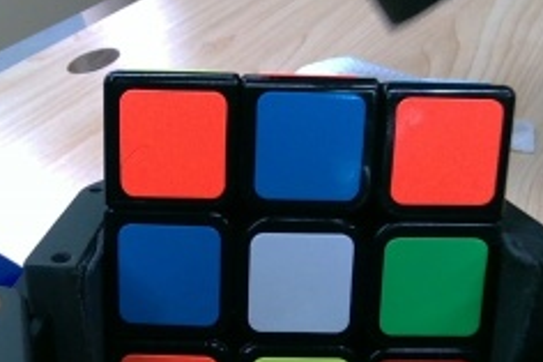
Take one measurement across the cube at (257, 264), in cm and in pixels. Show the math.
Actual size: about 6.2 cm
Edge pixels: (105, 258), (496, 275)
Size in pixels = sqrt((496 - 105)^2 + (275 - 258)^2) = 391 px
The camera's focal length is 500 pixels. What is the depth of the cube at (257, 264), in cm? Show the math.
Distance = focal length * actual size / size in pixels = 500 * 6.2 / 391 = 7.9 cm
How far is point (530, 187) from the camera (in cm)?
23.0
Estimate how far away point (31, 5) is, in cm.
157.4
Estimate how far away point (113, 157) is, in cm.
7.9
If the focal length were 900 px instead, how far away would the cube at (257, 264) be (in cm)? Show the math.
Distance = focal length * actual size / size in pixels = 900 * 6.2 / 391 = 14.3 cm
